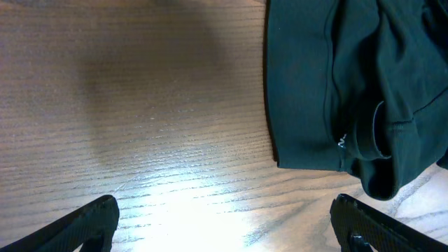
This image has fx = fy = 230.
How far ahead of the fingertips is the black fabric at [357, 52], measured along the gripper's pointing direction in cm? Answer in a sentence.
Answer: For the fingertips to be even with the black fabric at [357, 52], the arm must advance 14.7 centimetres.
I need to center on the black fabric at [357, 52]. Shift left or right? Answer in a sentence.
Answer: Relative to the gripper, the black fabric at [357, 52] is on the right.
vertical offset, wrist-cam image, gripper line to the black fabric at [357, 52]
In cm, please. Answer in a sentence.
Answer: The vertical component of the black fabric at [357, 52]'s offset from the gripper axis, in the wrist image, is 4.1 centimetres up.
